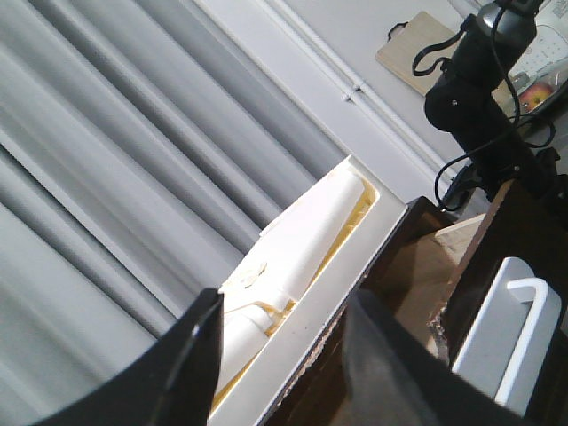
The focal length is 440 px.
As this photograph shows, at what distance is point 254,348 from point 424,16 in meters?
1.353

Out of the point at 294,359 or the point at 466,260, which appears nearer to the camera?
the point at 466,260

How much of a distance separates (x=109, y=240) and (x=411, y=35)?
3.455 ft

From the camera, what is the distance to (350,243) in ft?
1.183

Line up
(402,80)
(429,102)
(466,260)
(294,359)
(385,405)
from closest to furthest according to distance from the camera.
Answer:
(385,405), (466,260), (294,359), (429,102), (402,80)

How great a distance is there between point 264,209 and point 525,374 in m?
0.739

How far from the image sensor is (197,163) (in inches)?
37.32

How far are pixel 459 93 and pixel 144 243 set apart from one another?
2.047 ft

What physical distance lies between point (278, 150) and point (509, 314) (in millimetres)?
799

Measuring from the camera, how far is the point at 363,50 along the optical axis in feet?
4.097

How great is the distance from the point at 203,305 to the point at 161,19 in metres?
1.092

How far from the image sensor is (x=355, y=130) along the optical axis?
45.08 inches

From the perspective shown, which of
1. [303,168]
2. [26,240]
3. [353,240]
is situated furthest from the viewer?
[303,168]

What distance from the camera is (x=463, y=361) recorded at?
0.240 m

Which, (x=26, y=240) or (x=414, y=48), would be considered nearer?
(x=26, y=240)

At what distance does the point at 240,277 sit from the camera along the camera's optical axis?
1.451ft

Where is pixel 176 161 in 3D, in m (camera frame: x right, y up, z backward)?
(-0.220, 0.068, -0.890)

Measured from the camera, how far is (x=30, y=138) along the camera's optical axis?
83.2cm

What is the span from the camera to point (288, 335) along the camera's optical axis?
31.3cm

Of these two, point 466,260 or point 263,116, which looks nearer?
point 466,260

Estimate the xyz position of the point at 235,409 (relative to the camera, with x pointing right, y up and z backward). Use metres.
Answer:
(-0.031, -0.137, -0.282)

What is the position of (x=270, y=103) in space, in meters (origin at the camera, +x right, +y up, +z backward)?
(-0.035, 0.229, -1.091)

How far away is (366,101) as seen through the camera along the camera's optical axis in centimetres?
118.2
